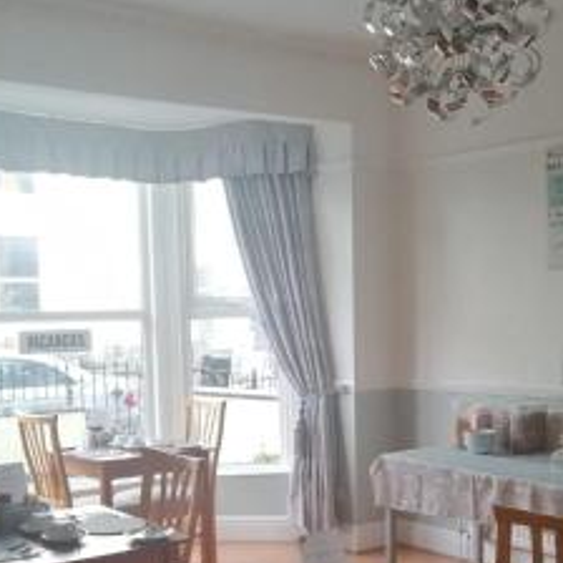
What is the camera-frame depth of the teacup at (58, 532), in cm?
309.9
